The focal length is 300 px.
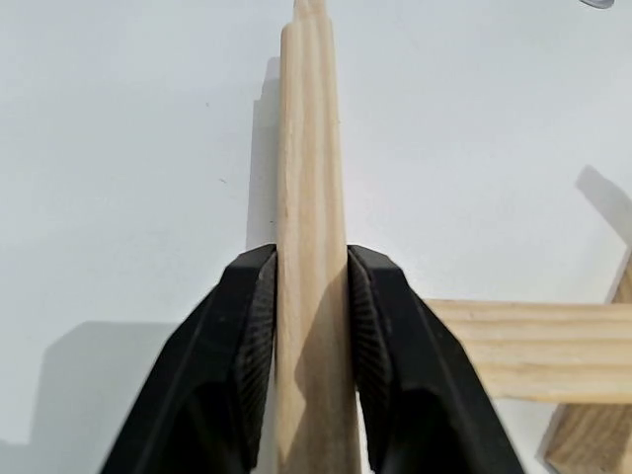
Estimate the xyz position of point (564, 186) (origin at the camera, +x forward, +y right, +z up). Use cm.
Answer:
(16.4, 13.7, 3.2)

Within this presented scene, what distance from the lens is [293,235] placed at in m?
0.095

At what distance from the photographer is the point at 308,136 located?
0.365 feet

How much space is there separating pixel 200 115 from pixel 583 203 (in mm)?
204

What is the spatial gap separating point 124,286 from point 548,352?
0.145m

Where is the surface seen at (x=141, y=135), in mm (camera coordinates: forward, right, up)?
(134, -77, 49)

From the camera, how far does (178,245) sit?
0.120m

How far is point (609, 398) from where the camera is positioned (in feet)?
0.291

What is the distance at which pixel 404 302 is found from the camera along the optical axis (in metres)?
0.065

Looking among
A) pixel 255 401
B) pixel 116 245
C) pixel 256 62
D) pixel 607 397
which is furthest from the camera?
pixel 256 62

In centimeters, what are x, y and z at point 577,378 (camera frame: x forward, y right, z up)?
(9.0, 7.9, -4.0)

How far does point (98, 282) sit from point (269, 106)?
109mm

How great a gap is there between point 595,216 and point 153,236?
0.220 meters

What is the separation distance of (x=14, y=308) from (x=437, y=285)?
0.160 meters

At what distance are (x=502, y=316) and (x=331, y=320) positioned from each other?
2.26 inches

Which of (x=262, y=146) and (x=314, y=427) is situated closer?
(x=314, y=427)

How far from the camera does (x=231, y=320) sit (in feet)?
0.206

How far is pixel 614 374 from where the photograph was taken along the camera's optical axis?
0.090 m

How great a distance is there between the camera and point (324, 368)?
0.077 meters

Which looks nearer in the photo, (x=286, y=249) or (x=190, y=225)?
(x=286, y=249)

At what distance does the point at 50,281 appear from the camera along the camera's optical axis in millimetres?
108

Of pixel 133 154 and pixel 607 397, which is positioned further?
pixel 133 154

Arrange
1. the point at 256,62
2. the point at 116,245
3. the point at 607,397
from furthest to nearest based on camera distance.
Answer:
the point at 256,62 → the point at 116,245 → the point at 607,397
